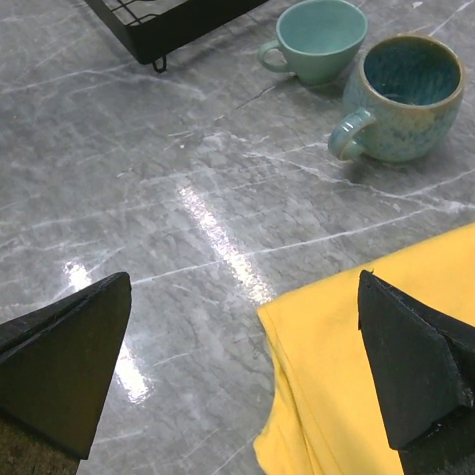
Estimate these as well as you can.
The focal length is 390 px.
Out of the yellow cloth located at <448, 297> and the speckled teal mug located at <408, 86>, the one positioned closer to the gripper's fingertips is the yellow cloth.
As viewed by the camera, the pale teal mug located at <323, 30> sits, relative to the gripper fingers, on the right.
The vertical direction in the picture that takes the yellow cloth located at <448, 297> to the pale teal mug located at <323, 30> is up.
